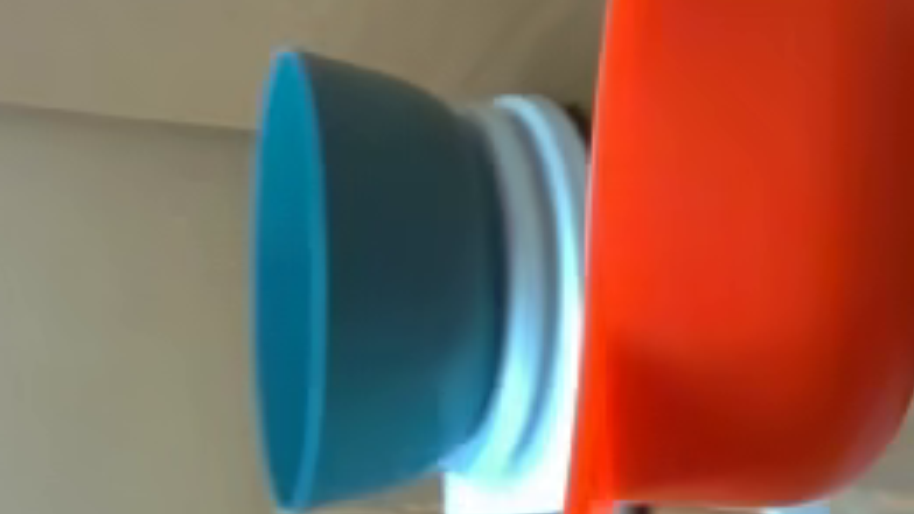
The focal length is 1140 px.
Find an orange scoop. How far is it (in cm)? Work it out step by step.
Location: (772, 138)
Edge pixels: (583, 370), (908, 399)
Apparent span = √((908 - 583)² + (399 - 370)²) = 326 px
Real span ≈ 2.9 cm
Depth = focal length · real span / apparent span = 1140 · 2.9 / 326 = 10.1 cm
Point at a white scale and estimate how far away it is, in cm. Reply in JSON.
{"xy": [509, 466], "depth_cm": 41.0}
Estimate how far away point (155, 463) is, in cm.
112.0
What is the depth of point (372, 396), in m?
0.353
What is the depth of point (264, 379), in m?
0.473
